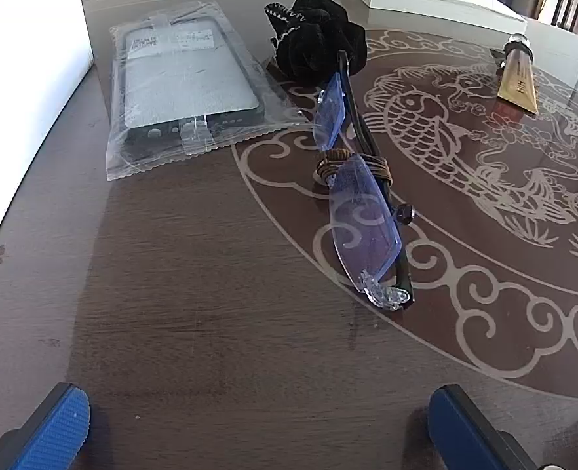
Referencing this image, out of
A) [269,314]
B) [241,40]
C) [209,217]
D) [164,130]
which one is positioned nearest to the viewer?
[269,314]

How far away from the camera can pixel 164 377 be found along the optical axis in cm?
11.1

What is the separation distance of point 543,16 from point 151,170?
2457mm

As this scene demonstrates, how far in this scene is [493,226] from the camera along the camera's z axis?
159 mm

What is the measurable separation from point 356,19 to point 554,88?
0.182 meters

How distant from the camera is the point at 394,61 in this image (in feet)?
0.849

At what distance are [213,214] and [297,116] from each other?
71 mm

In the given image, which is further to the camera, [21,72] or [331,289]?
[21,72]

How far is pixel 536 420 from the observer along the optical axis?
0.105 meters

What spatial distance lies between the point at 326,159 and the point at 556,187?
131mm

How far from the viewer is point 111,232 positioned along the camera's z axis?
0.481 ft

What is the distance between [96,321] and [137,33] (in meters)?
0.236

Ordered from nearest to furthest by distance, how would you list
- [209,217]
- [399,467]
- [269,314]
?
1. [399,467]
2. [269,314]
3. [209,217]

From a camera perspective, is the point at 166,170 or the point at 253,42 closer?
the point at 166,170

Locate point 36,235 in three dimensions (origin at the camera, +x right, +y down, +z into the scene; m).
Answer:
(-0.104, -0.002, 0.144)

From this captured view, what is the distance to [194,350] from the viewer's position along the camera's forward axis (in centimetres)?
11.8

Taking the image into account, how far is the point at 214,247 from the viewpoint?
0.472 ft

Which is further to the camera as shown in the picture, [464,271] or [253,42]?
[253,42]

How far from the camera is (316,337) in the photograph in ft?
0.402

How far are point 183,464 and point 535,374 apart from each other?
0.117m

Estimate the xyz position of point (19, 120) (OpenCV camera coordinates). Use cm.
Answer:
(-12.8, -5.9, 16.0)

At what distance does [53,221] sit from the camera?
0.150 metres

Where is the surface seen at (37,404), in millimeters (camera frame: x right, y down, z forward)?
(-78, 52, 100)
